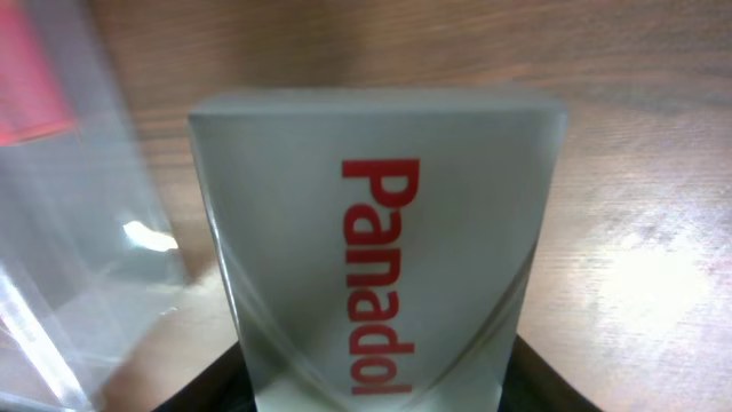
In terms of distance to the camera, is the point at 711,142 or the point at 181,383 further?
the point at 181,383

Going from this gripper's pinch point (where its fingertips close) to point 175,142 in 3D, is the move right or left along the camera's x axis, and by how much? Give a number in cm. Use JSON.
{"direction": "left", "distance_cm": 11.2}

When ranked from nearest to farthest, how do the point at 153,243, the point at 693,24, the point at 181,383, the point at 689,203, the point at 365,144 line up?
the point at 365,144, the point at 693,24, the point at 689,203, the point at 153,243, the point at 181,383

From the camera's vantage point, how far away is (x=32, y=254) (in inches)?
12.60

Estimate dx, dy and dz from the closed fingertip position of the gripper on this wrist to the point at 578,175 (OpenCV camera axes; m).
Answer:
(0.097, -0.048, 0.071)

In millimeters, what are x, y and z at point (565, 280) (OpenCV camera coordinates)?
(105, 39, 191)

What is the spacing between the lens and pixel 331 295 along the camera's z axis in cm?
6.3

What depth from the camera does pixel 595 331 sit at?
199 mm

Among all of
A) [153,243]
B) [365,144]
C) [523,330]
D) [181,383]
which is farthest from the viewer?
[181,383]

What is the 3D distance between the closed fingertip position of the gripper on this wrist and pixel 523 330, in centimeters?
15.3

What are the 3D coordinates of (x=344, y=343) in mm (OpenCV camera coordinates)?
(-3, 25, 66)

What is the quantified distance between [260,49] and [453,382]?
0.170 m

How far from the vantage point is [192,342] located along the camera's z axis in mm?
310

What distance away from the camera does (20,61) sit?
0.215 m

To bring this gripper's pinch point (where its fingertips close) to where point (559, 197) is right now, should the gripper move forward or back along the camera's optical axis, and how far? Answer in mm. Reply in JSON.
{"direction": "forward", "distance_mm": 78}

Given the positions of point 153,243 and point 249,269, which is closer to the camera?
point 249,269

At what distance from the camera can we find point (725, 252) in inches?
6.41

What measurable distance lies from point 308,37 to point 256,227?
14.1 centimetres

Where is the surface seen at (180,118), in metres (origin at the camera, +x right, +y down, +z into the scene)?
(-0.105, -0.050, 0.213)

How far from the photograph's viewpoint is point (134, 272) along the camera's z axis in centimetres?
29.0

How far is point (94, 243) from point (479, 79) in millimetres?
302

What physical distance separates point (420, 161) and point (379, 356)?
3.7 cm

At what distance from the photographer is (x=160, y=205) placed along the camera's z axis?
249 mm

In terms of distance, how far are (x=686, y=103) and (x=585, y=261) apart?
0.263ft

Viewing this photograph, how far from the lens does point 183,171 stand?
0.230 metres

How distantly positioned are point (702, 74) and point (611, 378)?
164mm

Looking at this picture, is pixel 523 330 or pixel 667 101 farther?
pixel 523 330
